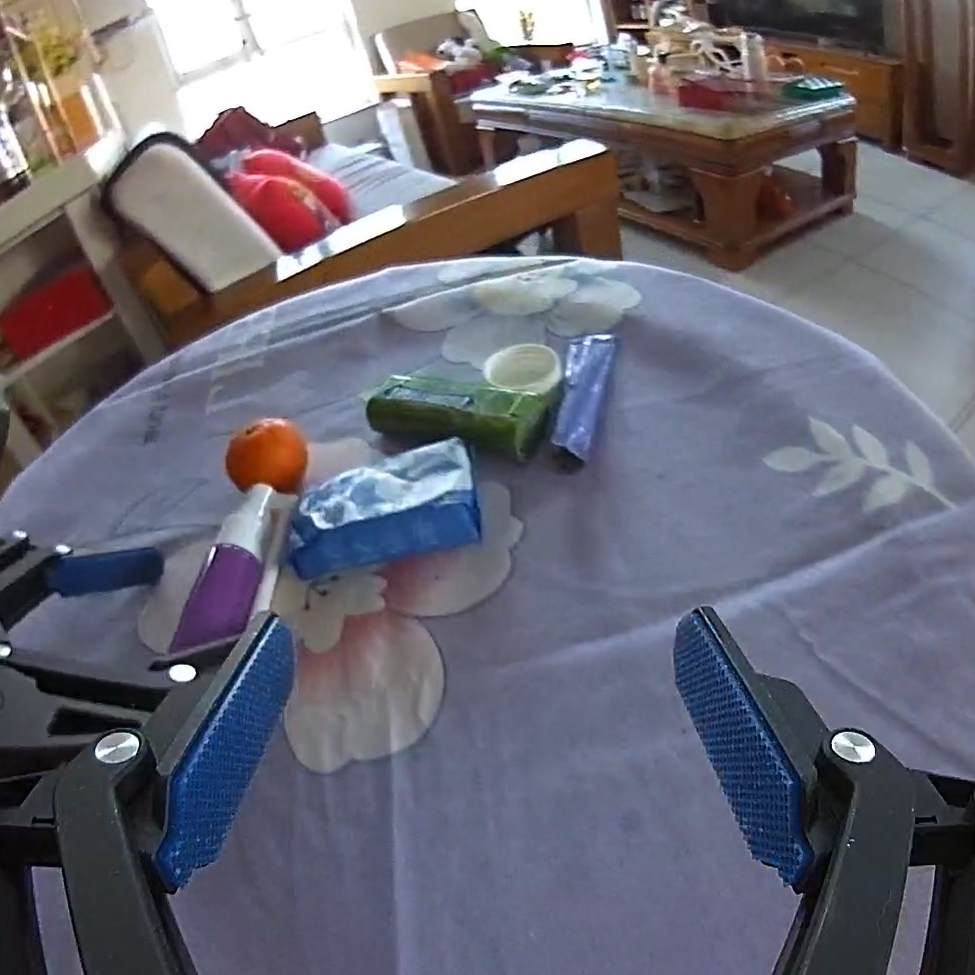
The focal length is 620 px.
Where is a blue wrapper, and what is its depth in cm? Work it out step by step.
Position in the image: (404, 506)
Endpoints: (290, 528), (473, 488)
Size in the image = sqrt((473 - 290)^2 + (528 - 488)^2) = 187 px
Real size ≈ 7.2 cm
Depth = focal length * real size / size in the image = 620 * 7.2 / 187 = 23.9 cm
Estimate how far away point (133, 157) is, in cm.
77.7
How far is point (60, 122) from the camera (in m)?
1.131
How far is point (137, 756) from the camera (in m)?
0.069
